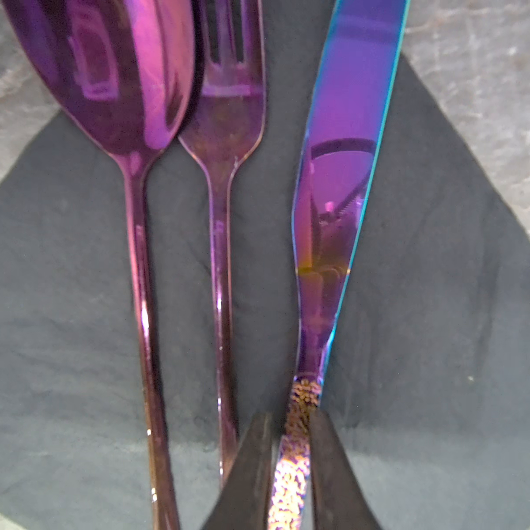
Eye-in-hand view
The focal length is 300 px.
To end up at the black paper napkin at pixel (488, 420), should the knife at pixel (353, 87) be nudged left or right? -> right
If the black paper napkin at pixel (488, 420) were slid to the knife at pixel (353, 87), which way would it move in the image, down or up? -> up
